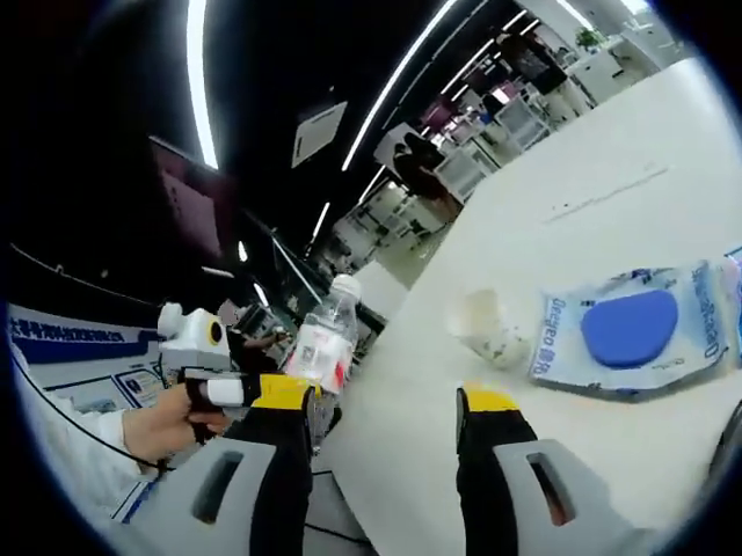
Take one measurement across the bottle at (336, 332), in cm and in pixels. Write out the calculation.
True span: about 5.1 cm
Opposite edges: (304, 321), (356, 340)
Span in pixels = sqrt((356 - 304)^2 + (340 - 321)^2) = 55 px
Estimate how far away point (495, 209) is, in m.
0.650
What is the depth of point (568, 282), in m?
0.250
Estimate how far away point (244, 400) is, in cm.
15.9
